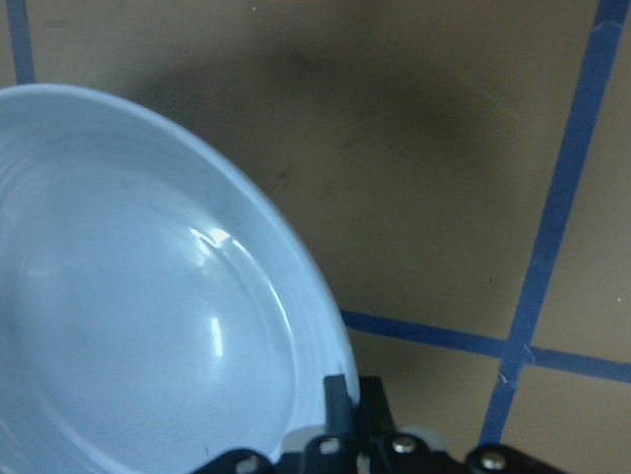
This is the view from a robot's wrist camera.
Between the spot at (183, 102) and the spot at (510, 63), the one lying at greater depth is the spot at (183, 102).
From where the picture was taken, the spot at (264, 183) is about 8.3 inches away.
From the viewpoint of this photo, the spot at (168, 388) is 8.4 inches away.
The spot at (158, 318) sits 8.2 inches from the camera.
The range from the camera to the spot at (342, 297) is 8.8 inches.
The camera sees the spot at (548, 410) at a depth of 8.7 inches.
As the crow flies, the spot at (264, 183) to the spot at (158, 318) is 3.0 inches.
